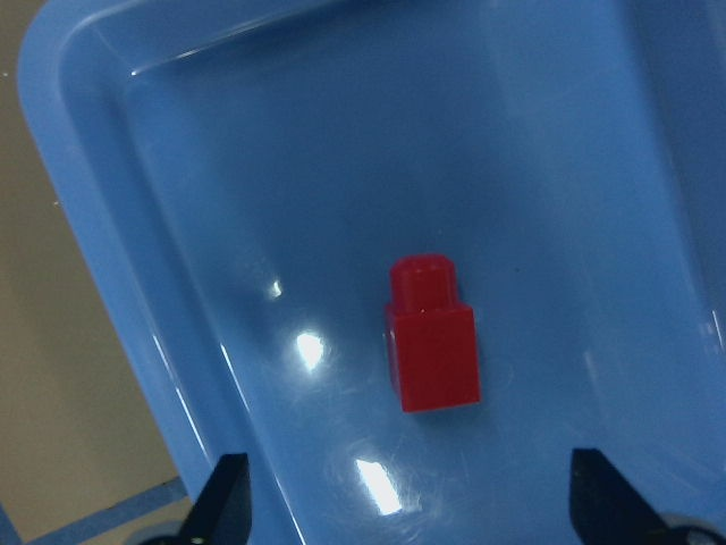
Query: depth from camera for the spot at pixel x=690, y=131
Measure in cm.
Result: Approximately 22.4 centimeters
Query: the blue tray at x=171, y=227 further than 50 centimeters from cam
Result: No
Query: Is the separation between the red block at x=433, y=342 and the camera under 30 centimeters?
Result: Yes
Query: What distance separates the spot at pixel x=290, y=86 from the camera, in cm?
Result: Approximately 21.3 centimeters
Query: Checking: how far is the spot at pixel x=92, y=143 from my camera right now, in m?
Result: Approximately 0.188 meters
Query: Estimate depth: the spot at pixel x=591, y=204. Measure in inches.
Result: Approximately 9.1 inches
